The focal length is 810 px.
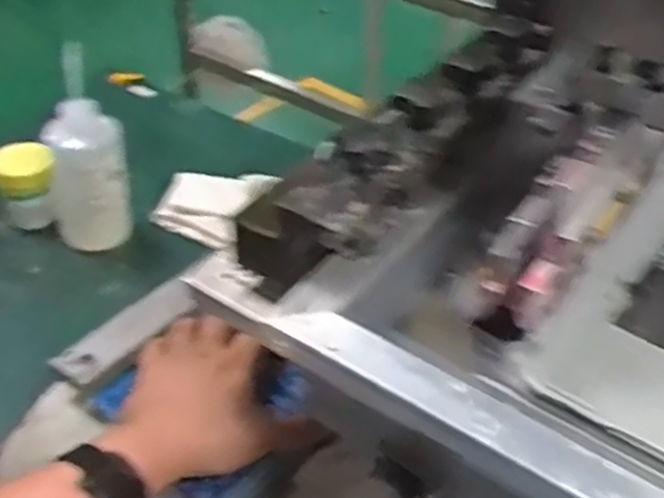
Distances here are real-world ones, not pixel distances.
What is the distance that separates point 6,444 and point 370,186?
1.388 ft

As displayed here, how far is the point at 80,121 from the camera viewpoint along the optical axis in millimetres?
843

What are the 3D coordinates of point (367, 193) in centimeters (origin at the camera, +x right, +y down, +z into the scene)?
(2.2, -3.4, 48.7)

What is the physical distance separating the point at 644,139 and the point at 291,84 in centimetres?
163.9

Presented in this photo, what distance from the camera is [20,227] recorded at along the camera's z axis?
2.962ft

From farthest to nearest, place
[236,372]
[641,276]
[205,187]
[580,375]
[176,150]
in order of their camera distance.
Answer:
[176,150]
[205,187]
[236,372]
[641,276]
[580,375]

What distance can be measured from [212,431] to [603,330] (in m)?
0.280

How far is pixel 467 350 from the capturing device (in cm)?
49.3

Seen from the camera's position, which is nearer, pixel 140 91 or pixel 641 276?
pixel 641 276

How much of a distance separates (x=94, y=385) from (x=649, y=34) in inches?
19.86

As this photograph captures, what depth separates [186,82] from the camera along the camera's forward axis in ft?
6.359

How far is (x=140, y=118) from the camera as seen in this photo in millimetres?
1180

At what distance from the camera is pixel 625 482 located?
0.396 m

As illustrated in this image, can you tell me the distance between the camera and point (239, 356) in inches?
24.65

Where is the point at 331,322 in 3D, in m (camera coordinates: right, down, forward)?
(0.000, 0.041, 0.458)

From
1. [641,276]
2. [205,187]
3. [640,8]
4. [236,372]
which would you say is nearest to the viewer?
[640,8]

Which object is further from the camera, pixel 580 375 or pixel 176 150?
pixel 176 150

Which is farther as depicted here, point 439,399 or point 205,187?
point 205,187

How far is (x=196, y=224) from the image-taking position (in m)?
0.975

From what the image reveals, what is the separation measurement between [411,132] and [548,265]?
0.126 m

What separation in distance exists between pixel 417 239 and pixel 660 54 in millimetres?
198

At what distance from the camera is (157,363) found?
625mm

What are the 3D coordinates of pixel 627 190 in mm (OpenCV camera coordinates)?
(181, -36, 496)
